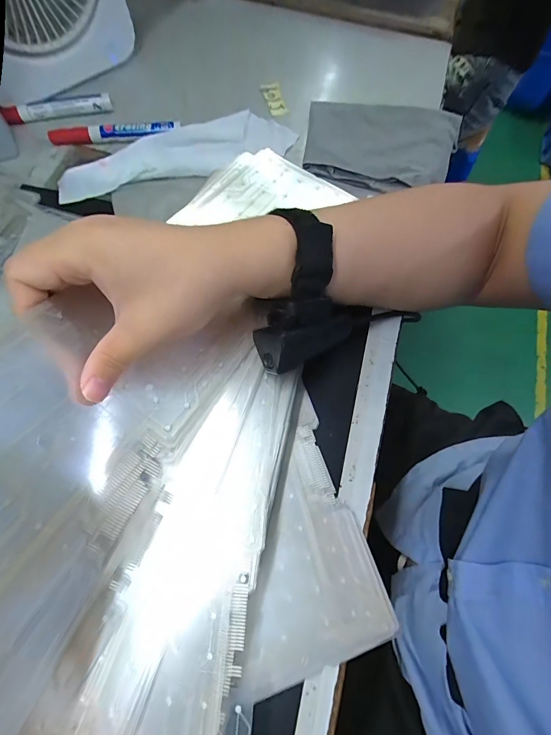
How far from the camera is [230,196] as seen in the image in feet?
1.02

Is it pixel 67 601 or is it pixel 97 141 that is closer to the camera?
pixel 67 601

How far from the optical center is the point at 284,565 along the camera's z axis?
0.758 ft

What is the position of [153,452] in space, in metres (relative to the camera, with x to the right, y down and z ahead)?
(-0.076, 0.053, 0.217)

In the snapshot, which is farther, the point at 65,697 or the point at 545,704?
the point at 545,704

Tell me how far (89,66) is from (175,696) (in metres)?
0.61

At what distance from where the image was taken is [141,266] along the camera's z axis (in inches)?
7.18

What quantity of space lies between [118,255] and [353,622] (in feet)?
0.84

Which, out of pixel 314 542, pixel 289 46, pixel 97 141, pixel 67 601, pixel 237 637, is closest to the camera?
pixel 67 601

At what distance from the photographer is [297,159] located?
0.39m

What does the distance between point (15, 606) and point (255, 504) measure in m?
0.12

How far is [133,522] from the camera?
206 mm

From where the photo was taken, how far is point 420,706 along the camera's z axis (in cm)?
34.7

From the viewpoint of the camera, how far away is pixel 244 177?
0.32 m

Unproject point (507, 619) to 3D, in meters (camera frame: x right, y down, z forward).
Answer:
(0.176, 0.191, 0.264)

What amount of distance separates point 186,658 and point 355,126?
0.51m

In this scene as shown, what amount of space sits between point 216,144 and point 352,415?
0.34 meters

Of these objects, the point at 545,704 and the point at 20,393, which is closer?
the point at 20,393

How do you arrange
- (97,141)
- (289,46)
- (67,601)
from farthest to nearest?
(289,46) → (97,141) → (67,601)

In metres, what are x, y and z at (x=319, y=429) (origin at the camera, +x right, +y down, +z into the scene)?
(0.034, 0.048, 0.270)

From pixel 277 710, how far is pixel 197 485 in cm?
13.5

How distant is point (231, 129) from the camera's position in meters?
0.39

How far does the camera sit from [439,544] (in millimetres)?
360
